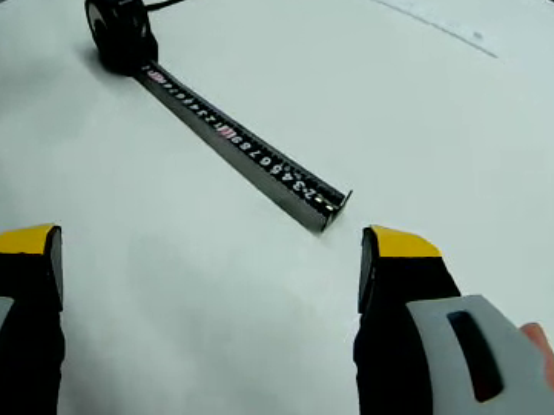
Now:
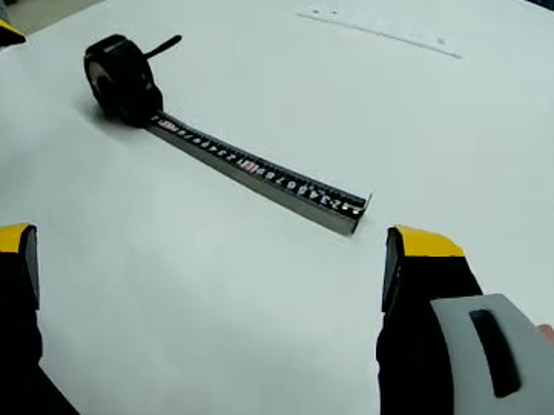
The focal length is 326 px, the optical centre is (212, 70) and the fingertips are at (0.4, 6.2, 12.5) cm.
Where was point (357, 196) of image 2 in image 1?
[336, 190]
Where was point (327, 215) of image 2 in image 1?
[297, 204]
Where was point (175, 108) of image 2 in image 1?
[169, 60]
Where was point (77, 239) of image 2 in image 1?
[41, 177]
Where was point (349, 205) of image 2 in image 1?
[324, 198]
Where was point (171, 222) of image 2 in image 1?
[132, 177]
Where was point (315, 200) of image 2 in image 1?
[287, 184]
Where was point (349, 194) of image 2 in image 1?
[327, 185]
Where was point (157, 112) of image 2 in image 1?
[149, 62]
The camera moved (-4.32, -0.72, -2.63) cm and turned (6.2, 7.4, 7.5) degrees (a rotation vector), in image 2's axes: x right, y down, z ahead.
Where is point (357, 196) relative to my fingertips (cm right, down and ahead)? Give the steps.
Same point in image 1: (336, 190)
Lens distortion: too large to triangulate
Estimated depth ≈ 21.6 cm
Right of the camera ≈ 10.9 cm
Down from the camera ≈ 9.5 cm
From the fingertips = (right, down, depth) − fingertips = (10.9, 9.5, 21.6) − (0.4, 6.2, 12.5) = (10.5, 3.3, 9.1) cm
Between the fingers? no
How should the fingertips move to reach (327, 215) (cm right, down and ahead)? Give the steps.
Same point in image 1: (297, 204)
Lens distortion: too large to triangulate
Estimated depth ≈ 21.3 cm
Right of the camera ≈ 8.5 cm
Down from the camera ≈ 10.7 cm
From the fingertips = (right, down, depth) − fingertips = (8.5, 10.7, 21.3) − (0.4, 6.2, 12.5) = (8.1, 4.5, 8.8) cm
Between the fingers? no
